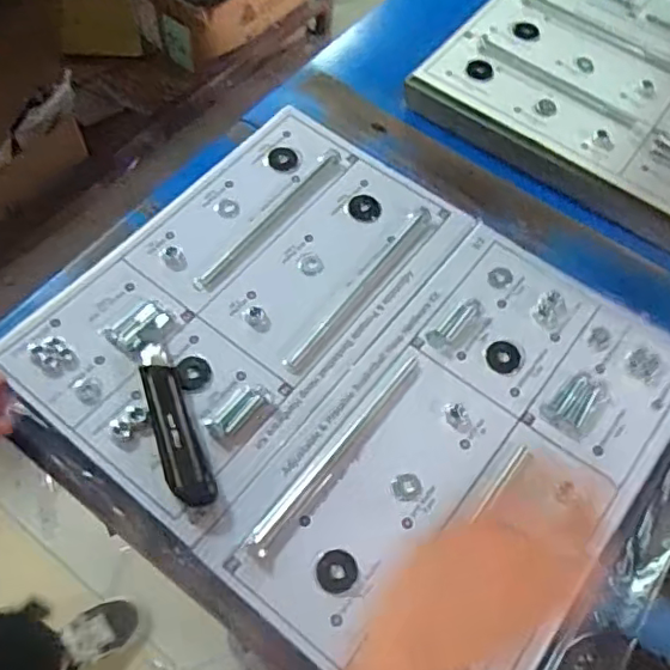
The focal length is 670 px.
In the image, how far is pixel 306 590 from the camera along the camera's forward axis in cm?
49.7

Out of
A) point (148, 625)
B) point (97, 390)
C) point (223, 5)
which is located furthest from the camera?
point (223, 5)

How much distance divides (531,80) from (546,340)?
0.35 meters

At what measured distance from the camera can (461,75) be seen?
0.78m

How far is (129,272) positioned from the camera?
2.044 ft

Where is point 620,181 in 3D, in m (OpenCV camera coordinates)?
(0.308, -0.166, 0.719)

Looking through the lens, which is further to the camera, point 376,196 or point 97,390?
point 376,196

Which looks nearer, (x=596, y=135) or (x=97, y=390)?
(x=97, y=390)

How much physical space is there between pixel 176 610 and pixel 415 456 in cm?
101.9

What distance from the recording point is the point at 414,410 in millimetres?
570

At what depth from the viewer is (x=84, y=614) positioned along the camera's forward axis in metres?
1.35

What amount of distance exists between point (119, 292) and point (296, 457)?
0.740 ft

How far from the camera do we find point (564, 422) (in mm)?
562

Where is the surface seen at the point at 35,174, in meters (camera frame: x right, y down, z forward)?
(-0.736, -0.395, 1.640)

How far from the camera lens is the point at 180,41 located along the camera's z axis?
2053 mm

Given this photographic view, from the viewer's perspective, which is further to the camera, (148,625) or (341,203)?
(148,625)

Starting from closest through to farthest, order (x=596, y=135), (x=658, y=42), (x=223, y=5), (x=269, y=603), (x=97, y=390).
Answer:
(x=269, y=603) → (x=97, y=390) → (x=596, y=135) → (x=658, y=42) → (x=223, y=5)

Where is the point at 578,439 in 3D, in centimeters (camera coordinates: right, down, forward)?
(20.3, 8.7, 55.6)

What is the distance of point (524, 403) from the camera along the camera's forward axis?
0.57 meters

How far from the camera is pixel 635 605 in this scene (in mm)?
491

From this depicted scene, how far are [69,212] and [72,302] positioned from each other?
4.681ft

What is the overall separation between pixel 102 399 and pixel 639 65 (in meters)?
0.72

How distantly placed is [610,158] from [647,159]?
4.1cm
